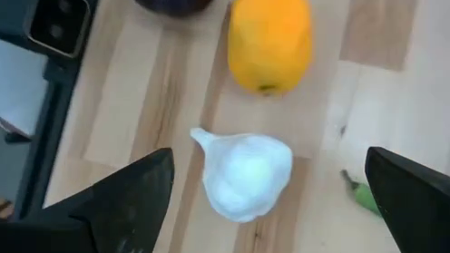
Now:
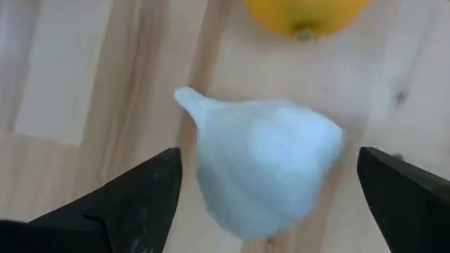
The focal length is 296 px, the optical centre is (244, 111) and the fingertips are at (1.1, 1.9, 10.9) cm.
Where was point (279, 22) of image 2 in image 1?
[252, 85]
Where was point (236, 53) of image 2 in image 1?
[229, 104]
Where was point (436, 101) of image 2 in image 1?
[367, 132]
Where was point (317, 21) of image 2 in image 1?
[273, 85]
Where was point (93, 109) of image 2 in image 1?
[136, 143]
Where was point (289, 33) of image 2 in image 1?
[258, 92]
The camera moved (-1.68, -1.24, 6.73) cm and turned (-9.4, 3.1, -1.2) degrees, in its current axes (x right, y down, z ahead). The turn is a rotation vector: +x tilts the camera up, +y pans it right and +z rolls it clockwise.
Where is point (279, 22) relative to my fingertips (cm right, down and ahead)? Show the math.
Match in image 1: (252, 85)
Lens distortion: small
With the camera's turn undone = (252, 85) rotated by (9.4, -3.1, 1.2) degrees = (237, 35)
Parallax in x = 237 − 279 = -42 px
Pixels from centre = 237 − 244 = -7 px
Depth = (focal length × move right − pixels from centre × move ahead) / parallax = (296 × (-1.68) − (-7) × 6.73) / (-42) = (-497.28 − (-47.11)) / (-42) = -450.17 / (-42) = 10.7 cm
Right of the camera = (x − centre x) × depth / focal length = (279 − 244) × 10.7 / 296 = 1.3 cm
Down from the camera = (y − centre y) × depth / focal length = (22 − 111) × 10.7 / 296 = -3.2 cm
Offset = (right, down, depth) − fingertips = (1.3, -3.2, 10.7) − (1.1, 1.9, 10.9) = (0.2, -5.1, -0.2) cm
If I closed now, would that point be between the fingertips? no
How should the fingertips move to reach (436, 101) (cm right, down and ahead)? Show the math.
Match in image 1: (367, 132)
Lens distortion: small
With the camera's turn undone = (367, 132) rotated by (9.4, -3.1, 1.2) degrees = (349, 86)
Parallax in x = 349 − 436 = -87 px
Pixels from centre = 349 − 244 = 105 px
Depth = (focal length × move right − pixels from centre × move ahead) / parallax = (296 × (-1.68) − 105 × 6.73) / (-87) = (-497.28 − 706.65) / (-87) = -1203.93 / (-87) = 13.8 cm
Right of the camera = (x − centre x) × depth / focal length = (436 − 244) × 13.8 / 296 = 9.0 cm
Down from the camera = (y − centre y) × depth / focal length = (101 − 111) × 13.8 / 296 = -0.5 cm
Offset = (right, down, depth) − fingertips = (9.0, -0.5, 13.8) − (1.1, 1.9, 10.9) = (7.9, -2.4, 2.9) cm
If I closed now, would that point be between the fingertips? no
